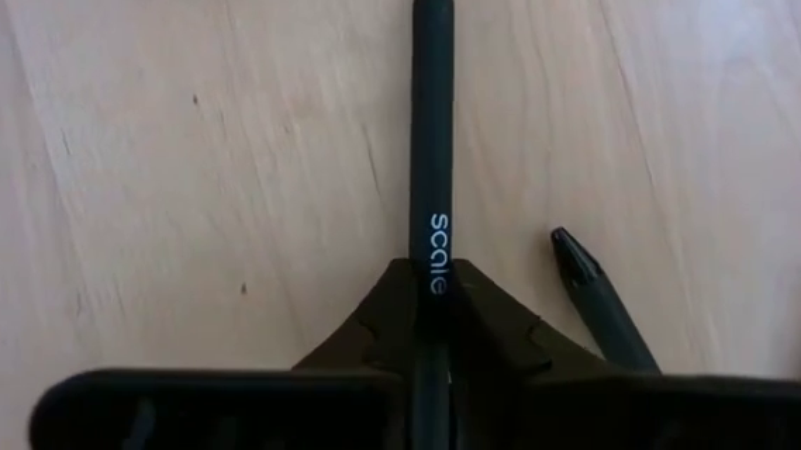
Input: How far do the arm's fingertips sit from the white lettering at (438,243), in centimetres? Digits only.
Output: 1.7
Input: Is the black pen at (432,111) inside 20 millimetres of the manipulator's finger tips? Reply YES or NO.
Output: NO
